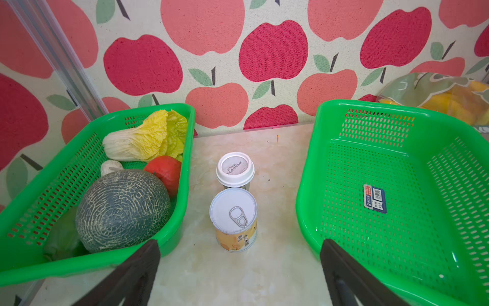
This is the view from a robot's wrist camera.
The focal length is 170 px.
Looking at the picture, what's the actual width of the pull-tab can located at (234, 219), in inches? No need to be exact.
3 inches

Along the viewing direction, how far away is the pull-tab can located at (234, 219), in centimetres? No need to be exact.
25 centimetres

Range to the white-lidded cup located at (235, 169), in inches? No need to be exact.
12 inches

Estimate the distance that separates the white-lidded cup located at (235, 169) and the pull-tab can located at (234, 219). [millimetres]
85 millimetres

